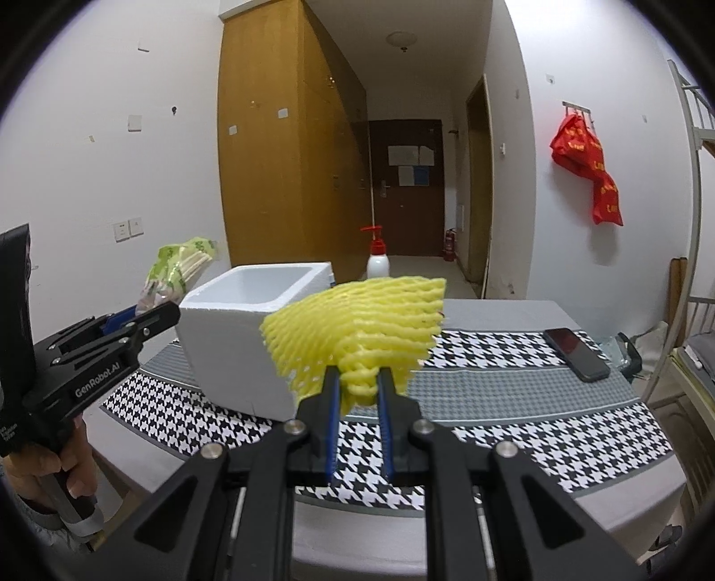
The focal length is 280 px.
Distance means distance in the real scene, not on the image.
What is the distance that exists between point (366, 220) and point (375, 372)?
3.53 meters

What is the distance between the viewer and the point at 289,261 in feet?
5.37

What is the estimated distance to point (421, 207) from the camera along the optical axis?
3.72 meters

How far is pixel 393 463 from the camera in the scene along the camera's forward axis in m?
0.06

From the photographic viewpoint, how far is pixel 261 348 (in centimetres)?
27.2

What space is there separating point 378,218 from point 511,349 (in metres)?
3.72

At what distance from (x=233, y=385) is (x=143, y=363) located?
1.14 metres

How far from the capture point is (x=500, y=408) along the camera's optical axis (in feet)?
1.04

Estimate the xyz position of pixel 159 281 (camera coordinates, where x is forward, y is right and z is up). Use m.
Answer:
(0.171, -0.153, 0.018)

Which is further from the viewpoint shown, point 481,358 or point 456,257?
point 456,257

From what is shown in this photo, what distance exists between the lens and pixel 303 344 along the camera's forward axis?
0.407 ft

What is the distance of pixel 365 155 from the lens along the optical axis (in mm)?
3212

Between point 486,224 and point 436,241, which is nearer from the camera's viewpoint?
point 486,224

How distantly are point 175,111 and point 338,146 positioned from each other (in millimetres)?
1401

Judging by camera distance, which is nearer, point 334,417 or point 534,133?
point 334,417

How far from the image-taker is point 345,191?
2374mm

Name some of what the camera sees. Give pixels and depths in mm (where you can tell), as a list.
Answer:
- white foam box (232, 343): 281 mm
- tabletop (514, 393): 337 mm
- yellow foam net (357, 322)

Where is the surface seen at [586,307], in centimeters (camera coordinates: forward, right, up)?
(124.0, 139.8, -2.0)
